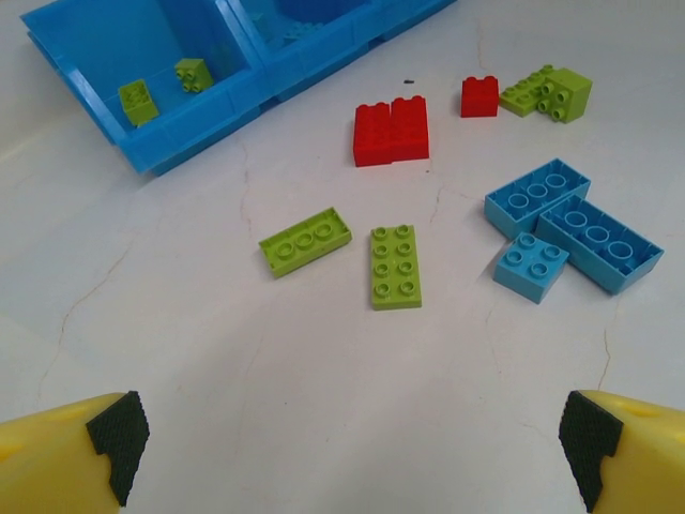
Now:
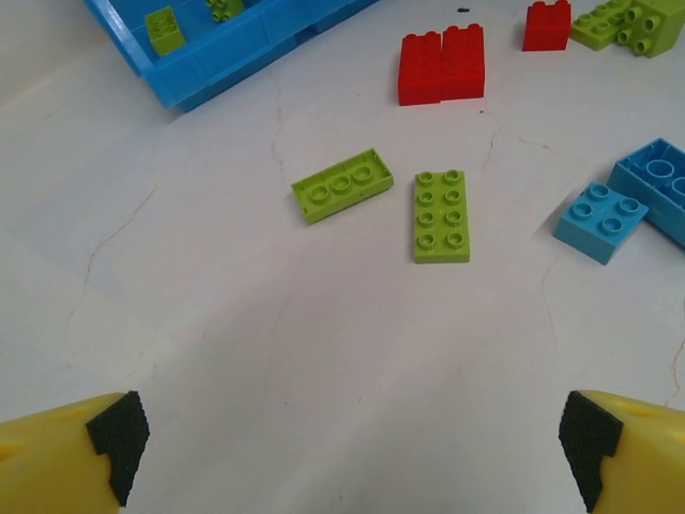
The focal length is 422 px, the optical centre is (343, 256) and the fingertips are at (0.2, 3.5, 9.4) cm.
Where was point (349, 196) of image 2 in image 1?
[312, 251]
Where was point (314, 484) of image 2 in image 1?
out of view
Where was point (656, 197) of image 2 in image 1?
[574, 244]
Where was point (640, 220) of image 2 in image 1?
[563, 263]
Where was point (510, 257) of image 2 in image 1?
[456, 301]
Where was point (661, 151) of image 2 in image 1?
[576, 204]
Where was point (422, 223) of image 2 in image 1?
[378, 273]
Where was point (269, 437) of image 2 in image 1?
[244, 482]
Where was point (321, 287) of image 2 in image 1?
[289, 337]
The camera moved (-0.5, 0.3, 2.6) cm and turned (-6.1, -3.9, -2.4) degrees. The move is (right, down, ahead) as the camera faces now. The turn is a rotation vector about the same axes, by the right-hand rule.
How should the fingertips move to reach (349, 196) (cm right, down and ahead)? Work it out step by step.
Match in image 1: (312, 251)
Lens distortion: small
Corrected for the turn = (312, 251) rotated by (6.1, 3.9, 2.4) degrees = (342, 205)
Shift in y = 205 - 196 = 9 px, too small to triangulate
Depth by eye: about 27.5 cm
Right of the camera = (x - centre x) * depth / focal length = (349 - 343) * 27.5 / 422 = 0.4 cm
Down from the camera = (y - centre y) * depth / focal length = (196 - 256) * 27.5 / 422 = -3.9 cm
Offset = (right, down, depth) - fingertips = (0.4, -3.9, 27.5) - (0.2, 3.5, 9.4) = (0.2, -7.4, 18.1) cm
Is that point where the fingertips would close? no
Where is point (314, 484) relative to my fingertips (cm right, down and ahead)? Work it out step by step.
Match in image 1: out of view, so can't triangulate
Depth by eye: about 19.9 cm
Right of the camera: about -1.4 cm
Down from the camera: about 10.9 cm
Offset = (right, down, depth) - fingertips = (-1.4, 10.9, 19.9) - (0.2, 3.5, 9.4) = (-1.6, 7.4, 10.5) cm
Is that point where the fingertips would close? no
